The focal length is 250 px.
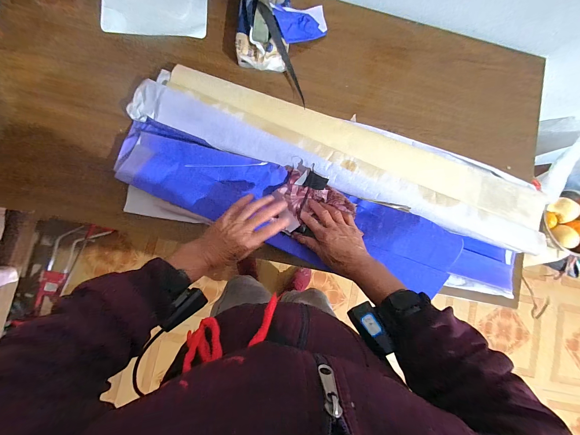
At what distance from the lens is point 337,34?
0.513 metres

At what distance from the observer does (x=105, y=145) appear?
475 mm

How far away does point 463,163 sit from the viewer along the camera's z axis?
48.8 centimetres

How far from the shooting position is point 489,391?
24.7cm

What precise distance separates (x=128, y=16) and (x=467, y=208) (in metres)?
0.735

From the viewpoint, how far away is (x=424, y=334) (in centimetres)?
30.6

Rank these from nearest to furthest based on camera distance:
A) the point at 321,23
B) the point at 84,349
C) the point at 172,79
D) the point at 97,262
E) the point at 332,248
the point at 84,349 → the point at 332,248 → the point at 172,79 → the point at 321,23 → the point at 97,262

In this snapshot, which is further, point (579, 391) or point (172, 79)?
point (579, 391)

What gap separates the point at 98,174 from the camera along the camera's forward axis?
0.478m

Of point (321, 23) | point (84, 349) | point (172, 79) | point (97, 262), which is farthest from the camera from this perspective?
point (97, 262)

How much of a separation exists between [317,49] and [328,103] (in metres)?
0.116

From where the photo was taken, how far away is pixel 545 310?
1299 mm

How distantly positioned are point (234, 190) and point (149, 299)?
228mm

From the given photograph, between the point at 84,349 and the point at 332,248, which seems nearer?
the point at 84,349

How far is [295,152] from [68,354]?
0.391m

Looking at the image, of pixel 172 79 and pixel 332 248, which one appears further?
pixel 172 79

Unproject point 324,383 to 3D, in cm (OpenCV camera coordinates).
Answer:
(2.2, 10.4, 15.9)

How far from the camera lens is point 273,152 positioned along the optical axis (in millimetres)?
455

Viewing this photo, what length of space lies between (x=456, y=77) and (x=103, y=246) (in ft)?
4.324

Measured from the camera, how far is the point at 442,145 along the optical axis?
0.518m

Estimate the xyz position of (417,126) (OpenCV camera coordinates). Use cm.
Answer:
(25.7, -18.4, 50.9)

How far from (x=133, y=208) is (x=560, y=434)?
1.977 feet

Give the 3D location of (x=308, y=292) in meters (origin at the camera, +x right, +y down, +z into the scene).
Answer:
(0.062, 0.246, 0.832)
